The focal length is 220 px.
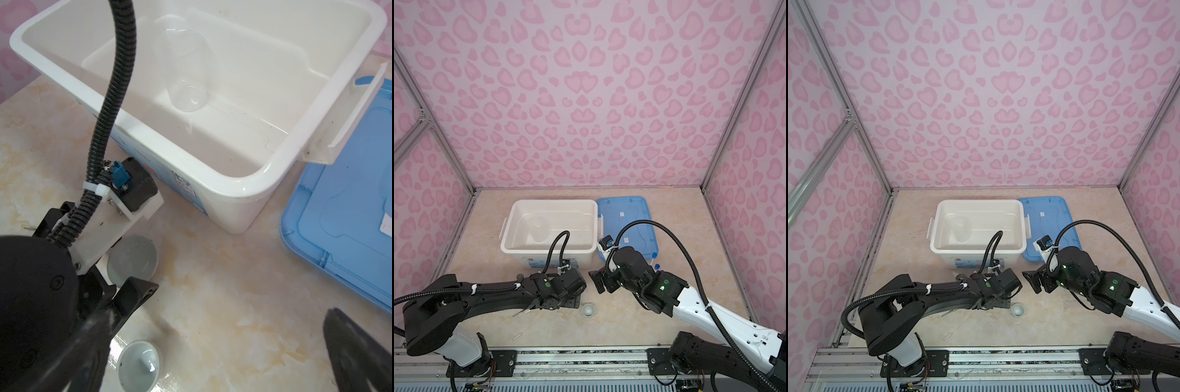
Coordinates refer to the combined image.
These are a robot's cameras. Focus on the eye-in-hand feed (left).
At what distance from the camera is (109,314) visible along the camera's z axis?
3.81 inches

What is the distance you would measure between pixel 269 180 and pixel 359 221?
0.724ft

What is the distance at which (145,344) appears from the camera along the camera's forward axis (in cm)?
23.1

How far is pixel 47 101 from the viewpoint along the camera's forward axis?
48.5 cm

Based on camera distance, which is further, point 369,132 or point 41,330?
point 369,132

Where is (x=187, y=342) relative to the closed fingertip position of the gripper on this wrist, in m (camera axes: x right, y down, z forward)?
(-0.017, 0.107, 0.161)

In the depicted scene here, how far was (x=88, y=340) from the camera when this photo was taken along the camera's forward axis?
0.270 ft

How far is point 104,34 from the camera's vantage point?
12.46 inches

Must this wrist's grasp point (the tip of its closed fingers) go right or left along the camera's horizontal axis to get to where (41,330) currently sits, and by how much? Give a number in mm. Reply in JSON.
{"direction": "left", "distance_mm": 74}

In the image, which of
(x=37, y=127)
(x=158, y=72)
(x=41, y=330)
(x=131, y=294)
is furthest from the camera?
(x=37, y=127)

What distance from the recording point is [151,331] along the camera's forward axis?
26.7cm

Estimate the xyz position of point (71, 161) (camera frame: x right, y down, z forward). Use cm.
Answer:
(-21.1, -5.5, 40.3)

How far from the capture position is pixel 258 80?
1.060 feet

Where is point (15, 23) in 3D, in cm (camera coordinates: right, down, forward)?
(-39.6, -35.8, 53.0)

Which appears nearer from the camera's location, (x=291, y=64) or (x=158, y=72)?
(x=291, y=64)

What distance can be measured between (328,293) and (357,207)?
114 mm

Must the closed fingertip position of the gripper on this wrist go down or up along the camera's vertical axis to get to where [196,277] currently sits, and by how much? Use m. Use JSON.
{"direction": "down", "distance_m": 0.048}

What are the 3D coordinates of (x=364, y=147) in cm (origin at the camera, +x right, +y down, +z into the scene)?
(25.6, -6.9, 30.9)

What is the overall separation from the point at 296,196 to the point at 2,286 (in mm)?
300

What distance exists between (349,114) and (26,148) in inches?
19.98

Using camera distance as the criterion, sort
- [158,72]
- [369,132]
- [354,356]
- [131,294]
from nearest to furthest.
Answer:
[354,356]
[131,294]
[369,132]
[158,72]

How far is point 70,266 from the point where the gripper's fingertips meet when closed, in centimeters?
7.4

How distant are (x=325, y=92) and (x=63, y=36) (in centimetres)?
30.9

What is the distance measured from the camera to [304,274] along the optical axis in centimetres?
26.0

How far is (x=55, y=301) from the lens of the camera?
10.6 cm

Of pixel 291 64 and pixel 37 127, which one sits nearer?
pixel 291 64

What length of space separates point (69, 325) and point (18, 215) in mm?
340
